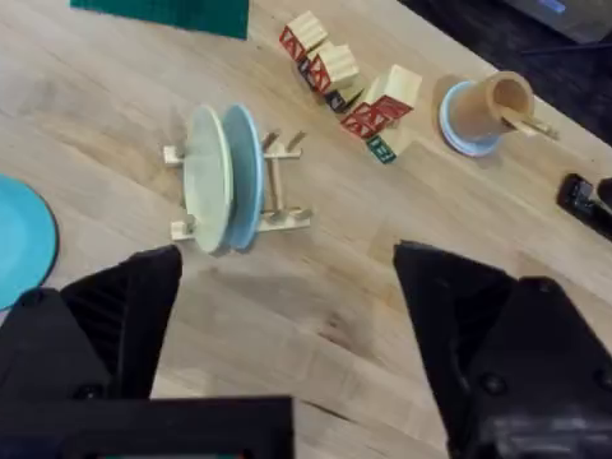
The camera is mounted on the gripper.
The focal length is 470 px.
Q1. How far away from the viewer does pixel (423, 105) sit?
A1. Around 0.507 meters

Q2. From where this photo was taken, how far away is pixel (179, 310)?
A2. Around 0.406 meters

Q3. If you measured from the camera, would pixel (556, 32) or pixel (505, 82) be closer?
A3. Pixel (505, 82)

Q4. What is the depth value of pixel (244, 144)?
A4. Around 0.338 meters

